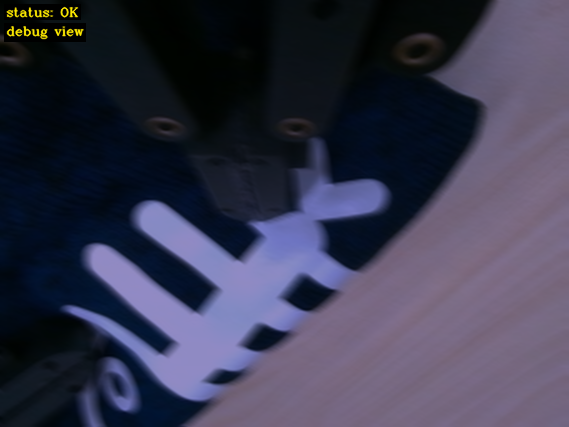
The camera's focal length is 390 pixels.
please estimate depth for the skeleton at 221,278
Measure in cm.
Close to 9.5 centimeters.
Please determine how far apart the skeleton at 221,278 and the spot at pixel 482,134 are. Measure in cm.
Roughly 9.7 centimeters.
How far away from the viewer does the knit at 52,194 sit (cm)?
Its depth is about 9.8 centimeters.
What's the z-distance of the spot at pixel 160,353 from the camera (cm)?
It's roughly 11.2 centimeters from the lens.
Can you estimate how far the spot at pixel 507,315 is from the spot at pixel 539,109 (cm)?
Looks like 8.9 centimeters.
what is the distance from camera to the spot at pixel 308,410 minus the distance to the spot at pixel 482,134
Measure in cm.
The spot at pixel 308,410 is 7.7 centimeters farther back.
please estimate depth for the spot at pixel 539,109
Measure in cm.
12.1 centimeters or so.
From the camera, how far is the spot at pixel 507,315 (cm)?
About 16.2 centimeters from the camera.
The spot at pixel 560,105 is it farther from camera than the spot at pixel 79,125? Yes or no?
yes
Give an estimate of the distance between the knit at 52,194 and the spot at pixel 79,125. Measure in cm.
They're about 2.0 centimeters apart.
